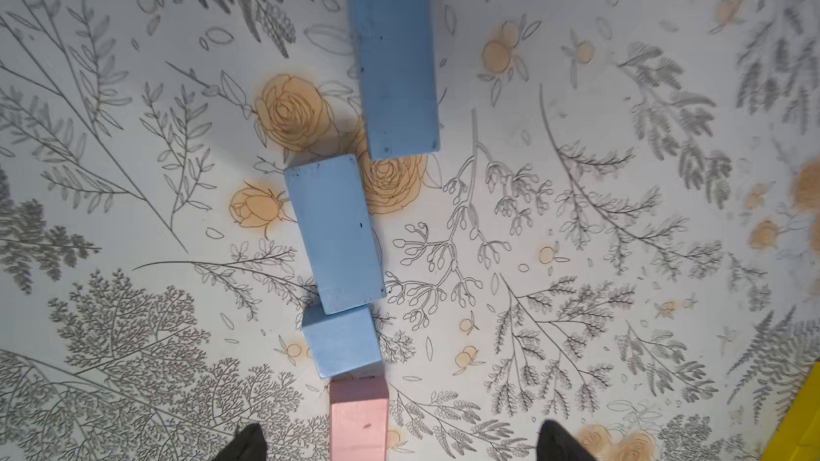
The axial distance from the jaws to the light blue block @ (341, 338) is two inches.
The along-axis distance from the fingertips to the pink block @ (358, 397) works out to two inches.
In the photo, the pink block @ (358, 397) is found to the left of the gripper.
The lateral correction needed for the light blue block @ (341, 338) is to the left.
